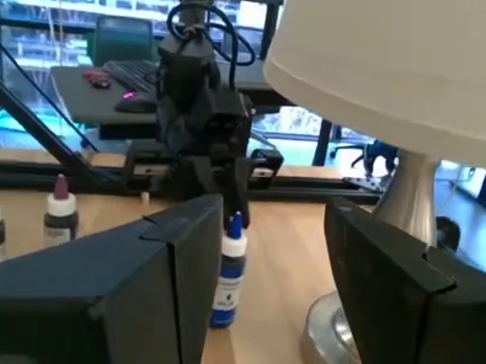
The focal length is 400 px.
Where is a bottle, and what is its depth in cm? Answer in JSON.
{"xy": [235, 239], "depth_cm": 37.6}
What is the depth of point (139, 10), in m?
3.47
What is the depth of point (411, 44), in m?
0.19
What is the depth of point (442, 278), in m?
0.06
